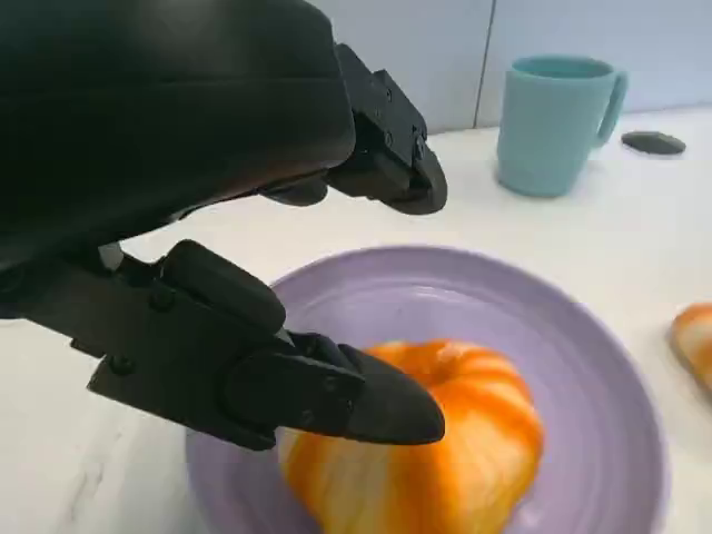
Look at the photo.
The camera's distance to the spot at pixel (421, 56) is greater than its distance to the spot at pixel (648, 330) by 16.4 cm.
The camera's distance to the spot at pixel (688, 42) is greater than its distance to the spot at pixel (540, 382) by 22.2 cm.
The camera's distance to the spot at pixel (554, 162) is greater than its distance to the spot at pixel (635, 317) by 8.0 cm.
Measured from the camera, the spot at pixel (302, 221) is 35.8 cm away.
